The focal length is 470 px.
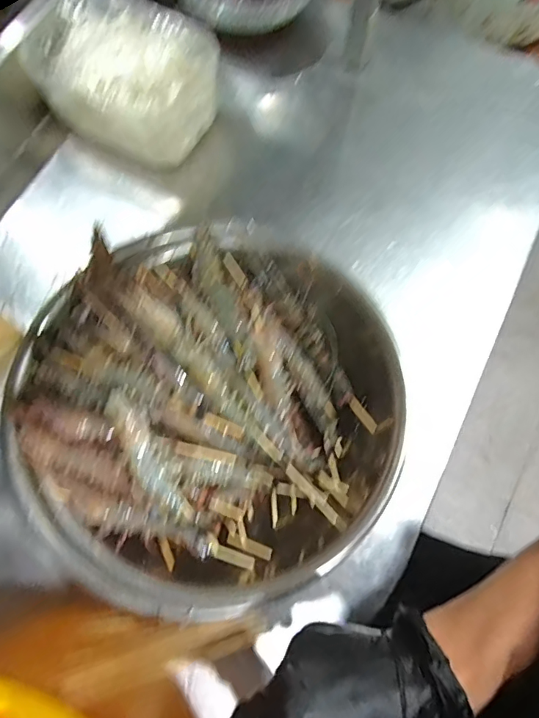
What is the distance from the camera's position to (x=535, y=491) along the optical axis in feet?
4.224

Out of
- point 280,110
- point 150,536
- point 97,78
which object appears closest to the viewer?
point 150,536

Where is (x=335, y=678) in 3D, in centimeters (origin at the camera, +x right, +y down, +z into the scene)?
(3.7, 17.9, 26.4)

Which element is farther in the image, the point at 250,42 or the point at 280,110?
the point at 250,42

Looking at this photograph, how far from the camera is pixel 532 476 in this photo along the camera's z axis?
1.307 m

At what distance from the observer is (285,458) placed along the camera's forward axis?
0.418 metres

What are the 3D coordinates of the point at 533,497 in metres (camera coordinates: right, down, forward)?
(0.717, 0.376, 1.277)

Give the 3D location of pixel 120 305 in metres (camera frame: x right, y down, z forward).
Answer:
(-0.141, -0.050, 0.448)

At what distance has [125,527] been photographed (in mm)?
412

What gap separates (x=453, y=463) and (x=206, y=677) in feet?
3.356

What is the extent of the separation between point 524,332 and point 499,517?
62.3 cm

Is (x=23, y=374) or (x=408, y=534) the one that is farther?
(x=408, y=534)

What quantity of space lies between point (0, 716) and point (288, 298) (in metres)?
0.403

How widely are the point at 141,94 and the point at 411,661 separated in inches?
24.43

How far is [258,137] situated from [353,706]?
0.624m

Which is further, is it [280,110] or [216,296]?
[280,110]

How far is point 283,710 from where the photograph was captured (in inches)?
9.98

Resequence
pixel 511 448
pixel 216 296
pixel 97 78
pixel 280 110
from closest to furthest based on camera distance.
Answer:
1. pixel 216 296
2. pixel 97 78
3. pixel 280 110
4. pixel 511 448

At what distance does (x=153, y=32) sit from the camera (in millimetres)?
579

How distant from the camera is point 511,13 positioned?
71.3 centimetres

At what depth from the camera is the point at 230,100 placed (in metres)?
0.669

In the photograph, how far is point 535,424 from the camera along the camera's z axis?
1.390 m
